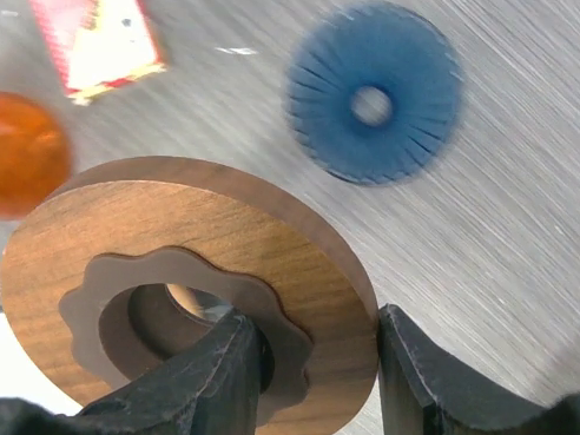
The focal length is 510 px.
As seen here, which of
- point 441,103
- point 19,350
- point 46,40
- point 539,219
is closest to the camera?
point 19,350

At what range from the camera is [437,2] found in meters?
0.34

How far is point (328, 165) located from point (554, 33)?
7.40 inches

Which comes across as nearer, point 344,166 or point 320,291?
point 320,291

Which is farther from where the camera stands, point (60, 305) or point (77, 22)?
point (77, 22)

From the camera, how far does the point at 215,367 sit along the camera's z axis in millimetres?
93

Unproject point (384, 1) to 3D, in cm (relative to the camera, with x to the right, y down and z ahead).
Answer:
(6.4, -14.4, 34.4)

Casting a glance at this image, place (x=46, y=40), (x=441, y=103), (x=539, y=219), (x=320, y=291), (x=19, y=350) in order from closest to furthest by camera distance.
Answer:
(x=320, y=291) < (x=19, y=350) < (x=441, y=103) < (x=539, y=219) < (x=46, y=40)

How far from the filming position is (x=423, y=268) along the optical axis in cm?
36.1

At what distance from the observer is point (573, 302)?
1.150 feet

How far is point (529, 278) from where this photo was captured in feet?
1.16

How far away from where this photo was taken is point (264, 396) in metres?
0.14

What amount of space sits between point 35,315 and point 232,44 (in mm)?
265

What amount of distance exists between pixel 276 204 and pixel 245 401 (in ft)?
0.14

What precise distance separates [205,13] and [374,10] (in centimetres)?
13.7

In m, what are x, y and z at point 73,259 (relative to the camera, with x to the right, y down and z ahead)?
(-0.052, 0.011, 0.127)

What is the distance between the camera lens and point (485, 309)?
1.177 ft

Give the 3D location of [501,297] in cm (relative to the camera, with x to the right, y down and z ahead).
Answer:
(15.4, 5.8, 35.6)

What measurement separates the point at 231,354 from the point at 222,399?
1.6 centimetres

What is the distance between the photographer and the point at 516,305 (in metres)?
0.36

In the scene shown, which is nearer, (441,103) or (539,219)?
(441,103)

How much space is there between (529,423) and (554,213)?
0.35 meters

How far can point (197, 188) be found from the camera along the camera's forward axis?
111 mm
